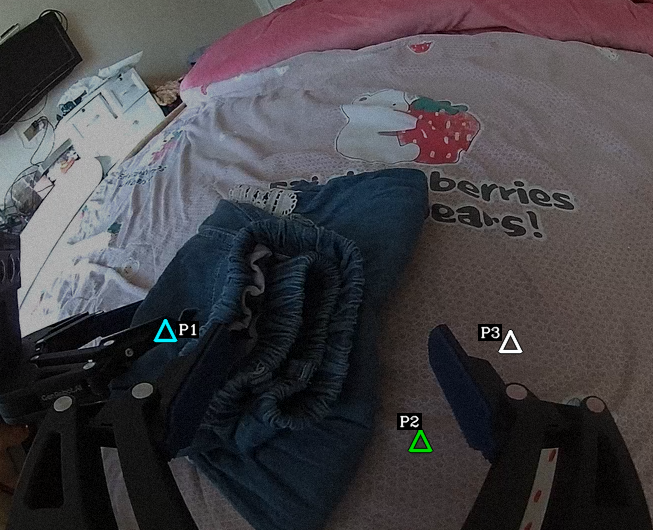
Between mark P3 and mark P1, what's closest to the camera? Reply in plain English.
Checking mark P3 against mark P1, the one with less depth is mark P3.
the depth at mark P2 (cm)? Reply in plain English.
In this image, the depth of mark P2 is roughly 11.9 centimetres.
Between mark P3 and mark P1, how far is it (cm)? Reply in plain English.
The straight-line distance between mark P1 and mark P3 is 19.7 centimetres.
